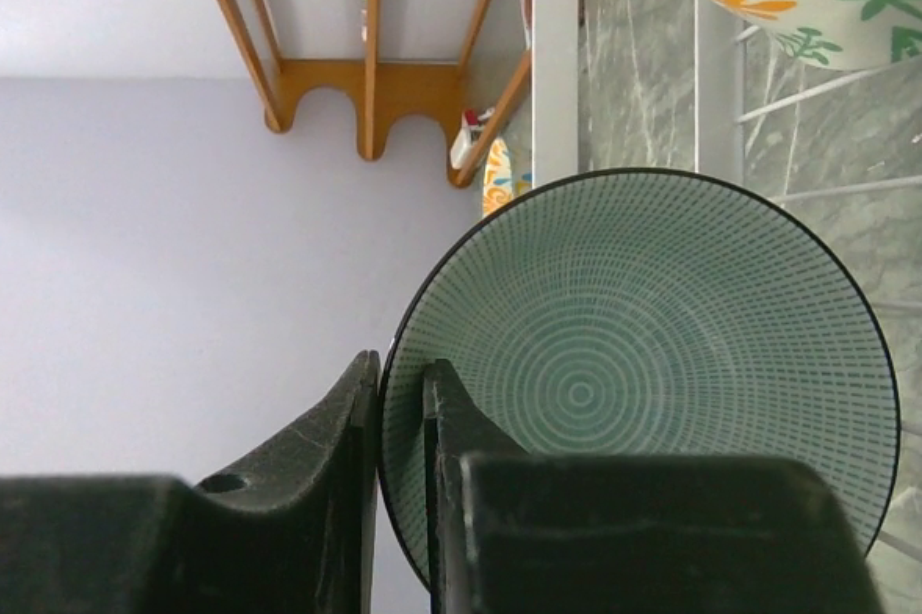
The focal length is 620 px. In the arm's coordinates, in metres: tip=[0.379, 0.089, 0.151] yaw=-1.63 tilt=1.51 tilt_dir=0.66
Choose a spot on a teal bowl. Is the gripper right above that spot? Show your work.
Teal bowl: at (631, 310)
Where the gripper would land: (703, 358)
Offset right in the image ≈ -0.007 m
Offset up in the image ≈ 0.012 m
Image right, in the arm's axes = (cos(yaw), sin(yaw)) = (cos(-1.63), sin(-1.63)) = (-0.059, -0.998)
Image up, in the arm's axes = (-sin(yaw), cos(yaw)) = (0.998, -0.059)
Move = offset right × image right + offset up × image up = -0.007 × (-0.059, -0.998) + 0.012 × (0.998, -0.059) = (0.012, 0.006) m
Target = tip + move = (0.379, 0.089) + (0.012, 0.006) = (0.391, 0.095) m
Distance to move = √(0.012² + 0.006²) = 0.013 m
Lined up (within 0.02 m)? 0.013 < 0.02, so yes
